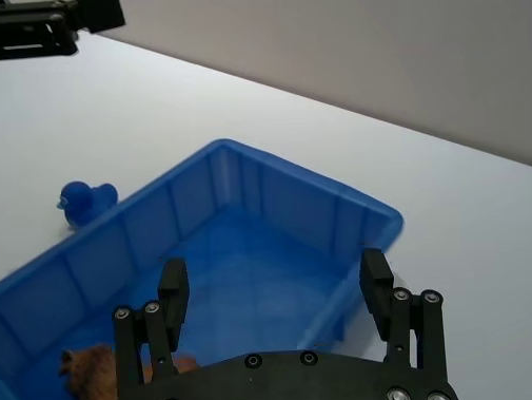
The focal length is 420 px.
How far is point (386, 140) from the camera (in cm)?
48.9
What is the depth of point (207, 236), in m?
0.370
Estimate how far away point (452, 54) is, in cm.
44.5
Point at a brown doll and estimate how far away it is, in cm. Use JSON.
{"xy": [87, 378], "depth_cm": 23.8}
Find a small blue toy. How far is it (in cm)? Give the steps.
Pixel: (85, 200)
Edge pixels: (63, 212), (109, 184)
Apparent size = sqrt((109 - 63)^2 + (212 - 184)^2) = 54 px
Actual size: about 4.8 cm
Depth = focal length * actual size / apparent size = 420 * 4.8 / 54 = 37.3 cm
